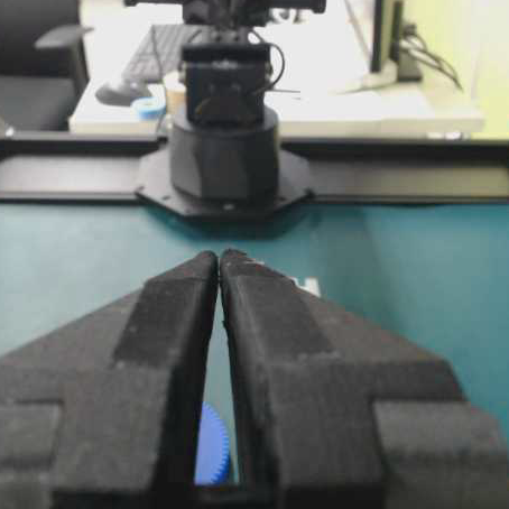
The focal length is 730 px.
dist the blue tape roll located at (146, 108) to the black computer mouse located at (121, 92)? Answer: approx. 8.2 centimeters
